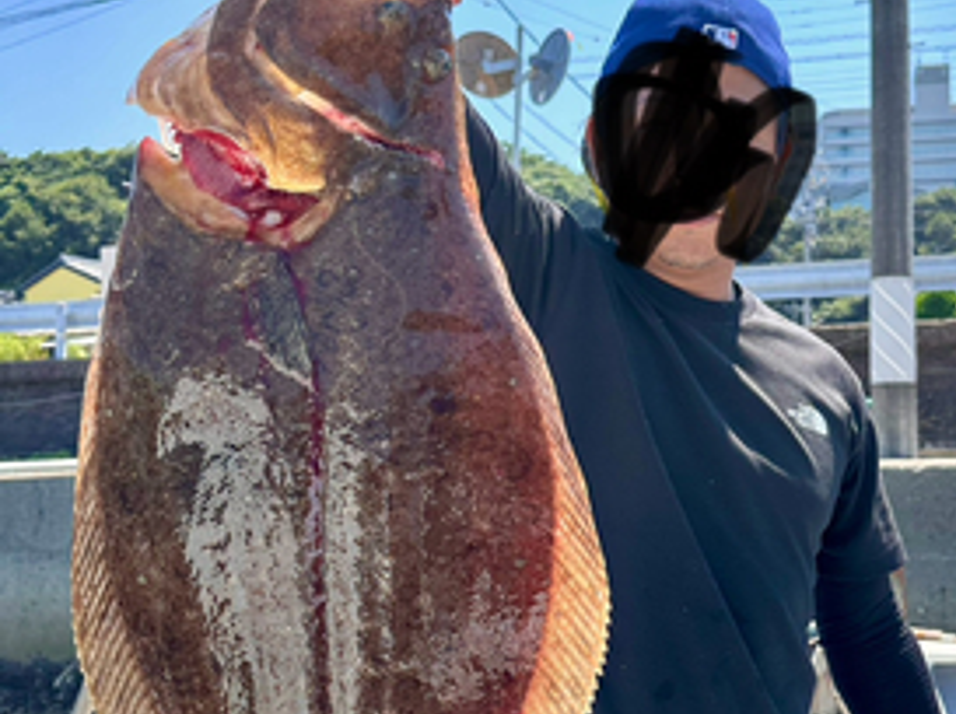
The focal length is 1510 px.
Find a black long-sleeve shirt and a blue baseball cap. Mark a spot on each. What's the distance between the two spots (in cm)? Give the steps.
Black long-sleeve shirt: at (695, 512), depth ≈ 131.4 cm
Blue baseball cap: at (705, 19), depth ≈ 137.2 cm
Gap in the image plane ≈ 44.7 cm
Depth gap = 137.2 - 131.4 = 5.8 cm
Distance = sqrt(gap in the image plane^2 + depth gap^2) = sqrt(44.7^2 + 5.8^2) = 45.1 cm
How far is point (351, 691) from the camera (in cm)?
107.0
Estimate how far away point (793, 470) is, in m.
1.385
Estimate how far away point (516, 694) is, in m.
1.105
